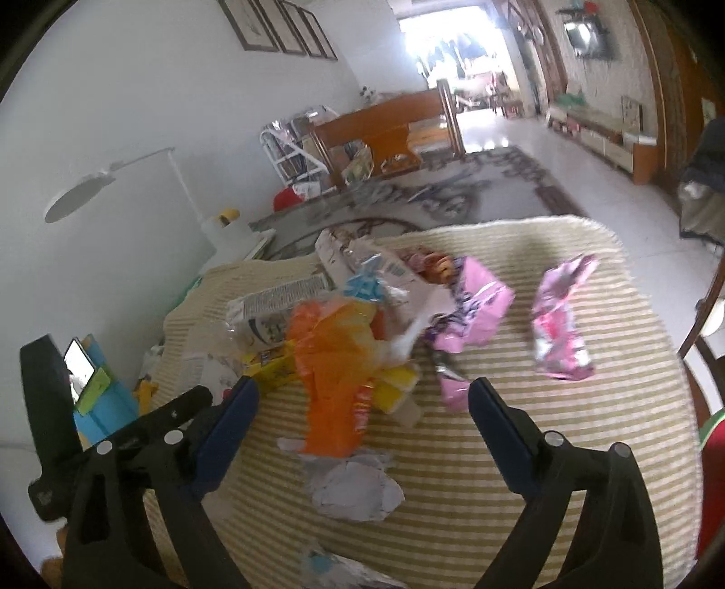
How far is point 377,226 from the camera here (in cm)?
48.2

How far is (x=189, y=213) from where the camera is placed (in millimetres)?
663

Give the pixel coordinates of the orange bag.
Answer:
[331,363]

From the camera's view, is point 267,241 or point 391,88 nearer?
point 267,241

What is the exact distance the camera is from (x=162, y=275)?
0.58m

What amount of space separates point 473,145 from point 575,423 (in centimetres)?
348.3

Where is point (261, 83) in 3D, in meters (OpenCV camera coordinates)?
(-0.529, -1.155, 1.034)

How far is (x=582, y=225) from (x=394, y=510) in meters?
0.39

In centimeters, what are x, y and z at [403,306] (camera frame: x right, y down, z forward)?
(2.7, 0.1, 18.5)

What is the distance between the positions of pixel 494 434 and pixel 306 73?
7.641 ft

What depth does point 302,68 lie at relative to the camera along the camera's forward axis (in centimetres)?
144.7

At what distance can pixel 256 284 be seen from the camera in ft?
1.62

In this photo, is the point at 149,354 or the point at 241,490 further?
the point at 149,354

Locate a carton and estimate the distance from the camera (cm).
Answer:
[281,295], 27.3 cm

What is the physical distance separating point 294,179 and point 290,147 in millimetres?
152

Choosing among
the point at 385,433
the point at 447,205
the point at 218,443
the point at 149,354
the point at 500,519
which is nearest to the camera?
the point at 218,443

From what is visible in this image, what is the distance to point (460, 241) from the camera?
0.35 m

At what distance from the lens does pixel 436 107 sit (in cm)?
57.5

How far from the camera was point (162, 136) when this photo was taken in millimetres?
575
